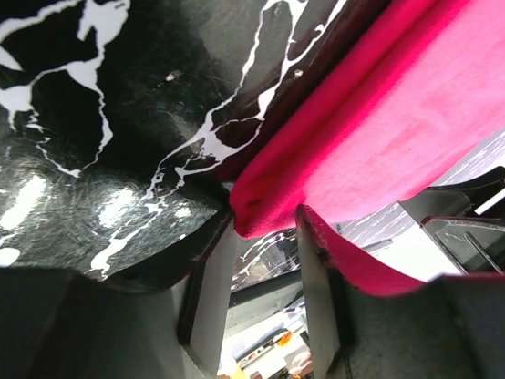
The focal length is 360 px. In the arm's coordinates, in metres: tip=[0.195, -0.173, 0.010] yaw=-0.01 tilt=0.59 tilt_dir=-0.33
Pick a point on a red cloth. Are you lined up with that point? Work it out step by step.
Red cloth: at (459, 56)
Spot straight below the gripper: (262, 209)
Gap right in the image ≈ 0.081 m
Gap up in the image ≈ 0.049 m
Image right, in the arm's axes = (cos(yaw), sin(yaw)) = (cos(-0.01), sin(-0.01)) = (1.000, -0.010)
Image up, in the arm's axes = (-sin(yaw), cos(yaw)) = (0.010, 1.000)
Move = gap right × image right + gap up × image up = 0.081 × (1.000, -0.010) + 0.049 × (0.010, 1.000) = (0.081, 0.048) m
New position = tip + move = (0.195, -0.173) + (0.081, 0.048) = (0.276, -0.125) m
Length of the move = √(0.081² + 0.048²) = 0.094 m
Lined up (within 0.02 m)? 0.094 ≥ 0.02, so no
